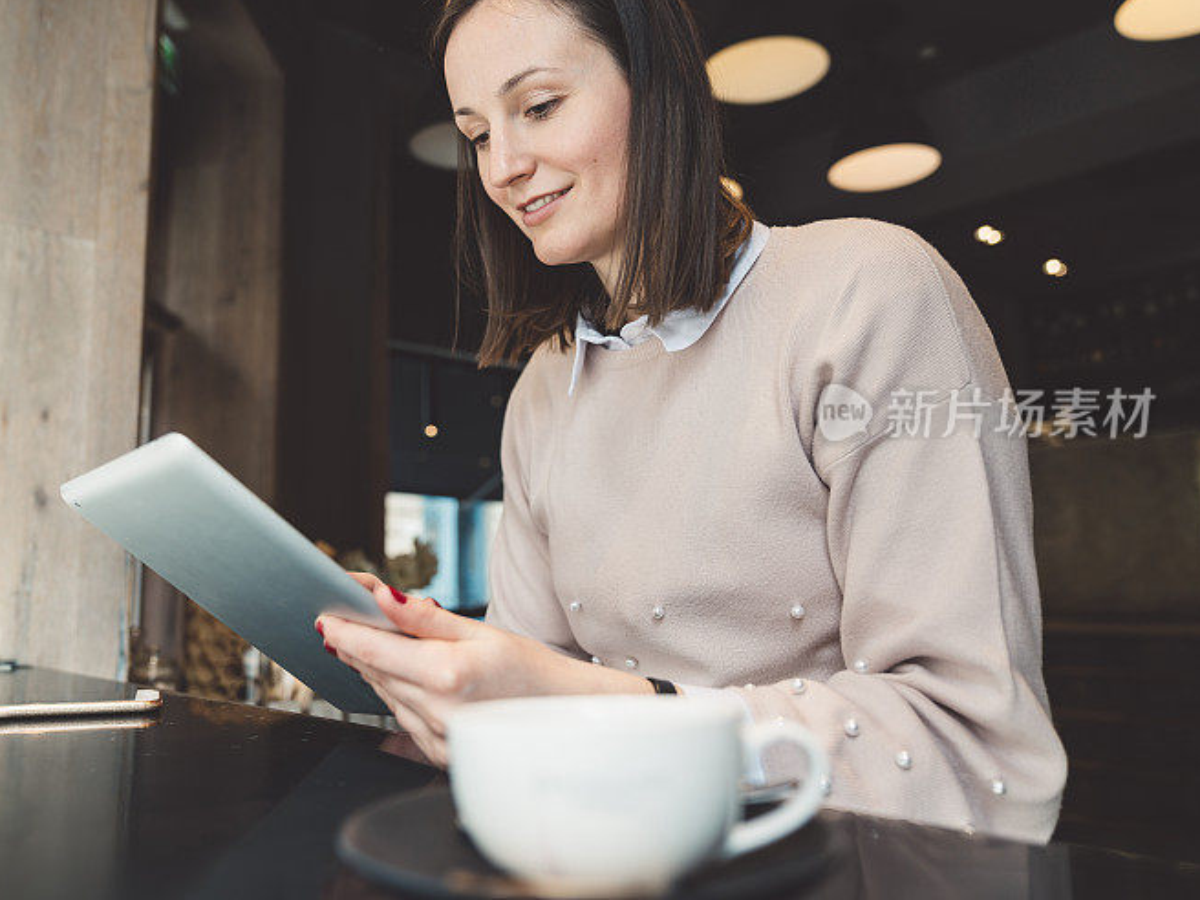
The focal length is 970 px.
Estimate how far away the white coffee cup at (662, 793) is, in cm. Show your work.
Endpoints: (450, 791), (830, 779)
Real span ≈ 11.5 cm
Apparent span = √((830 - 450)² + (791 - 779)²) = 380 px
Distance = focal length · real span / apparent span = 970 · 11.5 / 380 = 29.4 cm
